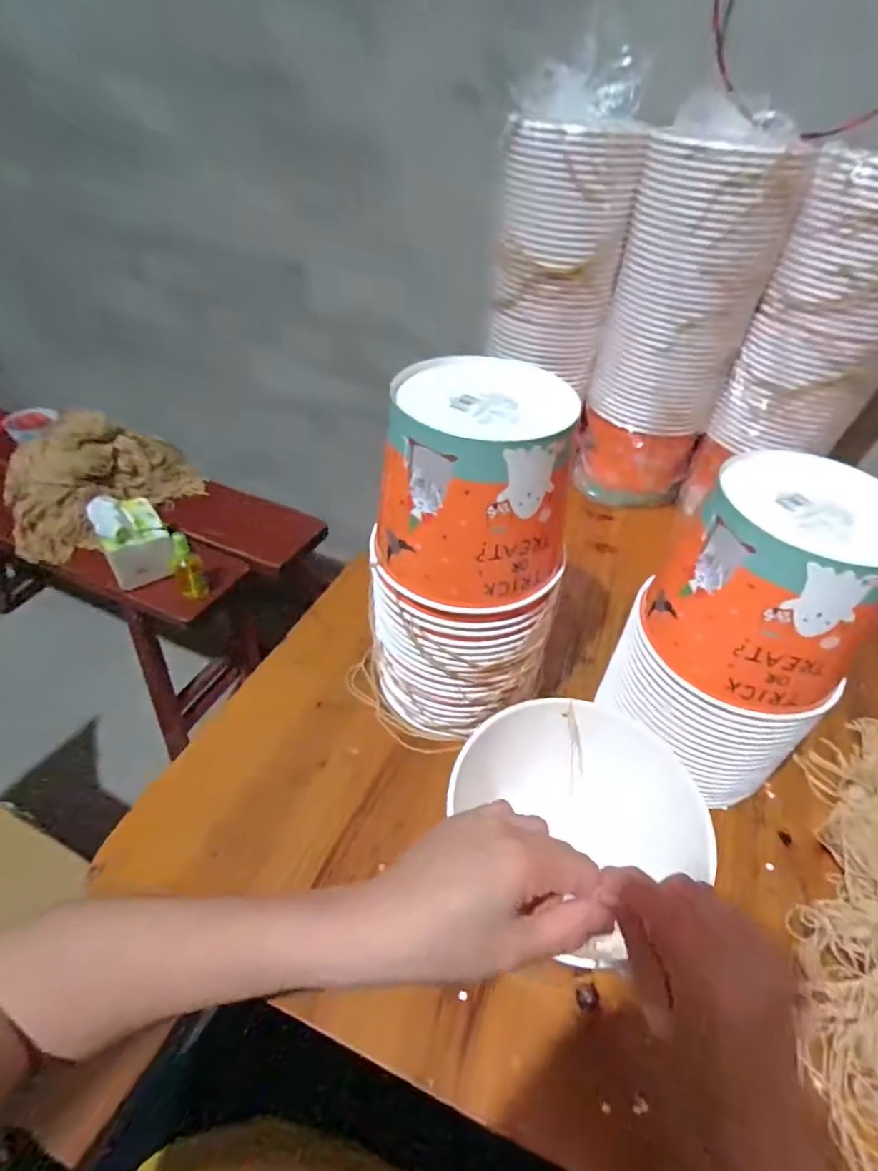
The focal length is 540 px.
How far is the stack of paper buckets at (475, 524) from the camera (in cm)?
46.9
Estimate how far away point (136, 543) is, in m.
0.876
